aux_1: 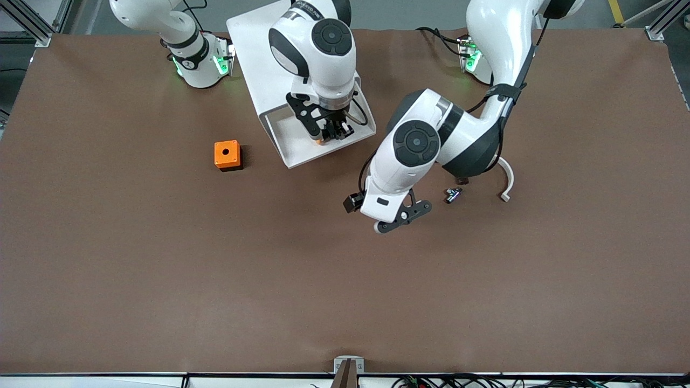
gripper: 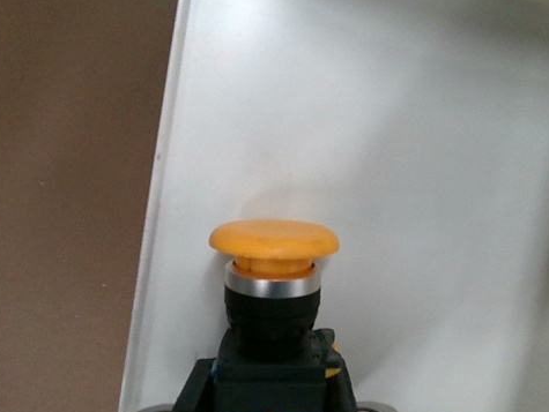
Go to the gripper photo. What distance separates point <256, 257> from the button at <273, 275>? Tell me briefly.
The distance is about 0.007 m.
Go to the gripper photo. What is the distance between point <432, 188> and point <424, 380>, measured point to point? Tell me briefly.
The distance is about 0.071 m.
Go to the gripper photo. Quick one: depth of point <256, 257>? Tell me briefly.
Estimated at 0.132 m.
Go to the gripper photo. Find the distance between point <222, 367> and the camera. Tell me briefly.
Point <222, 367> sits about 0.130 m away.
